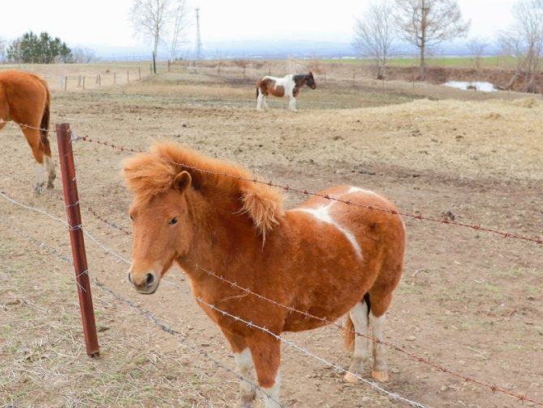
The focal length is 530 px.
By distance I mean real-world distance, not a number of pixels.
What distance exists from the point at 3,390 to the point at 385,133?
11225mm

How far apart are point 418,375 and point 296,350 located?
0.91 metres

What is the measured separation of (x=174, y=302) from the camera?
16.3 ft

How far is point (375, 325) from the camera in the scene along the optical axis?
12.8ft

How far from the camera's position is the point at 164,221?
268cm

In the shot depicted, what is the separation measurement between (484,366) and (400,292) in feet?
4.16

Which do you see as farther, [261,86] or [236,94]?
[236,94]

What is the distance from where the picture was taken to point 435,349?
4350 mm

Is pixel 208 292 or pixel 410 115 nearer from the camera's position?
pixel 208 292

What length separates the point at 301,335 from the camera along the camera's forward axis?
4.51 m

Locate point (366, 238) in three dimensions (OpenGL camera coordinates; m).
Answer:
(0.60, -0.22, -3.44)

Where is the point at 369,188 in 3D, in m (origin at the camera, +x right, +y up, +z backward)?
(1.59, 0.25, -8.90)

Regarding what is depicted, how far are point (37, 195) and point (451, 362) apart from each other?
6.50 metres

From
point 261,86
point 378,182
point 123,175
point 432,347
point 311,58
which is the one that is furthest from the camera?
point 311,58

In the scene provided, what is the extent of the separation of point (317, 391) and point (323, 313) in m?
0.80

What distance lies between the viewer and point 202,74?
127 feet

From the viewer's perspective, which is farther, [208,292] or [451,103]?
[451,103]

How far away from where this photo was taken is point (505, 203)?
8228 millimetres

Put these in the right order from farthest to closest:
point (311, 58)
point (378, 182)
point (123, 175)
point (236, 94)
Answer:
point (311, 58) > point (236, 94) > point (378, 182) > point (123, 175)

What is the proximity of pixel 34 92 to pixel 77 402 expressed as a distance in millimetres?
6186

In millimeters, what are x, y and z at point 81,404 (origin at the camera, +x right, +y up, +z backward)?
(-1193, -1259, -3294)

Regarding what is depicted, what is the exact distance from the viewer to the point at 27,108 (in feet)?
26.6

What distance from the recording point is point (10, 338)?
400 centimetres
